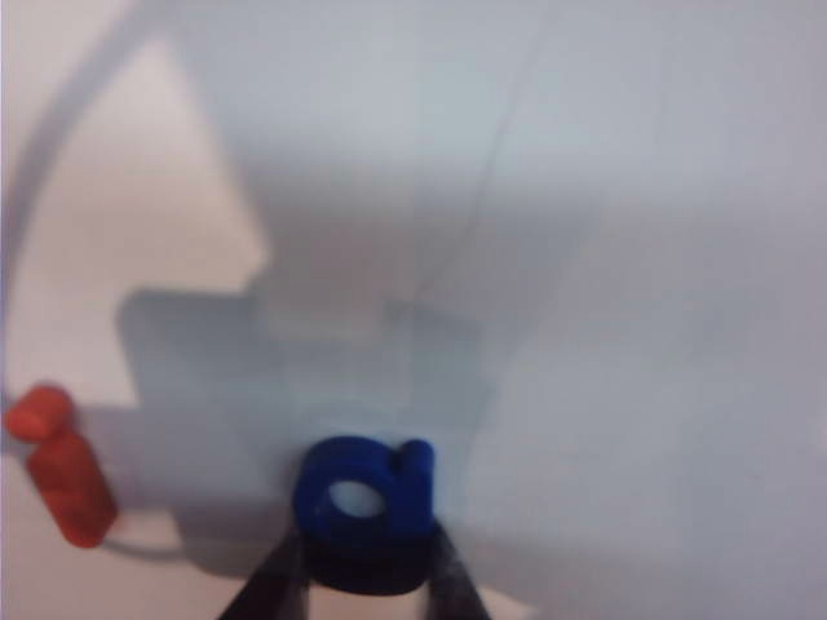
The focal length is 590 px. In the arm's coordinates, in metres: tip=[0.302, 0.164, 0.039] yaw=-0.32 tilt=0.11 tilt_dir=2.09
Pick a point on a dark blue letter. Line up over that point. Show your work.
Dark blue letter: at (365, 510)
Going straight down, the gripper lands at: (366, 536)
Offset right in the image ≈ -0.001 m
Offset up in the image ≈ 0.002 m
Image right, in the arm's axes = (cos(yaw), sin(yaw)) = (cos(-0.32), sin(-0.32)) = (0.949, -0.315)
Image up, in the arm's axes = (-sin(yaw), cos(yaw)) = (0.315, 0.949)
Move = offset right × image right + offset up × image up = -0.001 × (0.949, -0.315) + 0.002 × (0.315, 0.949) = (0.000, 0.002) m
Goal = tip + move = (0.302, 0.164) + (0.000, 0.002) = (0.302, 0.166) m
Length of the move = √(0.000² + 0.002²) = 0.002 m
Already lined up (within 0.02 m)? 0.002 < 0.02, so yes
